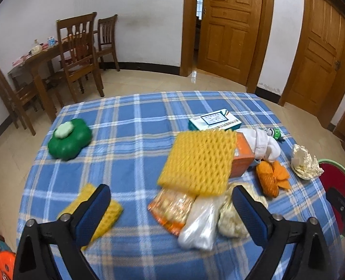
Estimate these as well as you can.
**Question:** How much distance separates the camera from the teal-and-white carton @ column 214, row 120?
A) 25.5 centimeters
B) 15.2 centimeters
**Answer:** A) 25.5 centimeters

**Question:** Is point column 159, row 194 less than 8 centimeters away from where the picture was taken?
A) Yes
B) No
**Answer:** B) No

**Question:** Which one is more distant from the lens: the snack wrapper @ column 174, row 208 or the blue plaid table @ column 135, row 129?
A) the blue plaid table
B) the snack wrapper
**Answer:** A) the blue plaid table

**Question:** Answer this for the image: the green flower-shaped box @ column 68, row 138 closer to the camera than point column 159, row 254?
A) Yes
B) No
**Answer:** B) No

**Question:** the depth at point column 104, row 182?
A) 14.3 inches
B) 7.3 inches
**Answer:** B) 7.3 inches

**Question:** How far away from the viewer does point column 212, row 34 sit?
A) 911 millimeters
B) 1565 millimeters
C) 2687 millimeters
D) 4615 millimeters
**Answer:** B) 1565 millimeters

